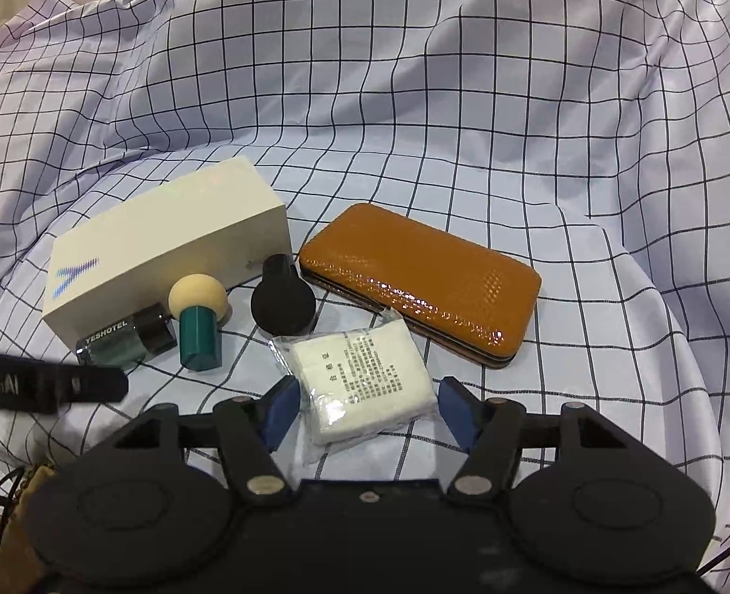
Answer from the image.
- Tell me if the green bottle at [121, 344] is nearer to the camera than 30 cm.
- yes
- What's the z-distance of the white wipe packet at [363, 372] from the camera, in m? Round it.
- About 0.14 m.
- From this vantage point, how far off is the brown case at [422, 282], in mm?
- 208 mm.
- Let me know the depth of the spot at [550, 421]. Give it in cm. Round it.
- Roughly 8 cm from the viewpoint.
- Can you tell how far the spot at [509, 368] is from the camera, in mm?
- I'd say 186 mm.
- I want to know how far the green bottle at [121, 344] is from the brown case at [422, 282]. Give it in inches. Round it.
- That's roughly 7 in.
